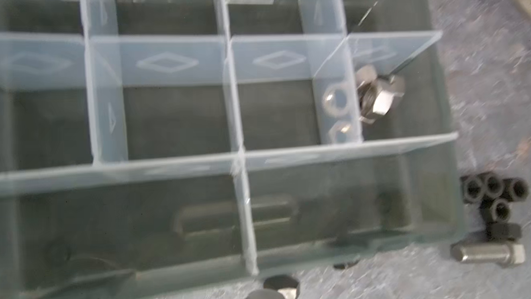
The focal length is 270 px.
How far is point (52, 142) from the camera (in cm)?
17.8
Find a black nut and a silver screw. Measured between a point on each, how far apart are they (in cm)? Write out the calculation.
Black nut: pixel (494, 210), depth ≈ 23.3 cm
Silver screw: pixel (504, 253), depth ≈ 22.3 cm
Offset in the image plane ≈ 3.3 cm
Depth offset = 23.3 - 22.3 = 1.0 cm
Total distance = √(offset in the image plane² + depth offset²) = √(3.3² + 1.0²) = 3.4 cm
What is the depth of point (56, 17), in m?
0.185
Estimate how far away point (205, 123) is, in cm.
19.9
